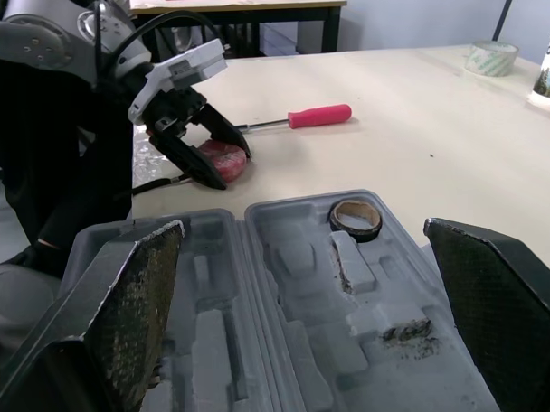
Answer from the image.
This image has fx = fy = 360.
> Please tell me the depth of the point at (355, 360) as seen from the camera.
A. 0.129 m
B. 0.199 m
B. 0.199 m
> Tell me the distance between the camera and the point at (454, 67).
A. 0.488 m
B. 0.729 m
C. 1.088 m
B. 0.729 m
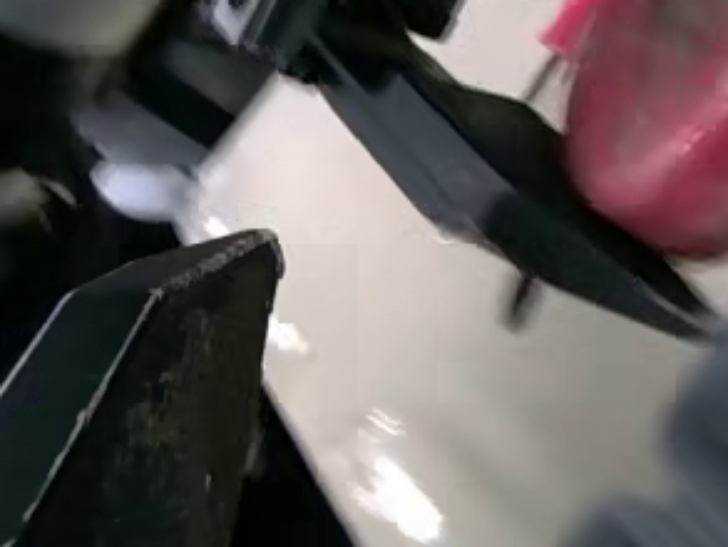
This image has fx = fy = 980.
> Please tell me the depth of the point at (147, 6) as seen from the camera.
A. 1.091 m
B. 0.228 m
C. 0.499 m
B. 0.228 m
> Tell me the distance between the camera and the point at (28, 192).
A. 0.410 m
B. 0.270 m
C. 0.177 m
B. 0.270 m
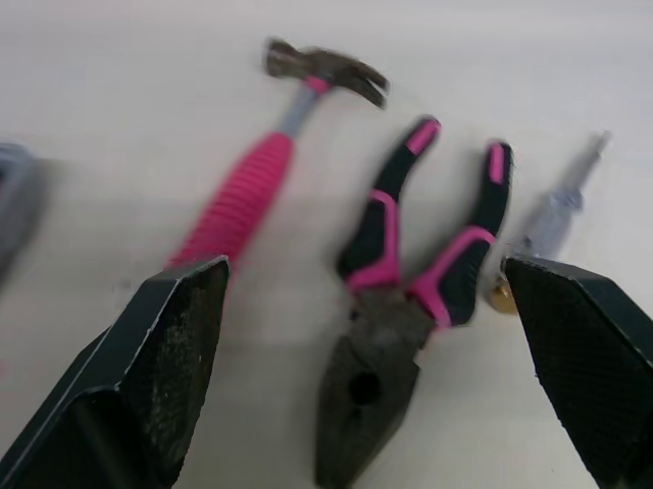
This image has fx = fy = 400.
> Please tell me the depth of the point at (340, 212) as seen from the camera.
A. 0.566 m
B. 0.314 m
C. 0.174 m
C. 0.174 m
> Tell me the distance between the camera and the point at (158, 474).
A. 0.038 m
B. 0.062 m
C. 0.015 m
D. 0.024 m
B. 0.062 m
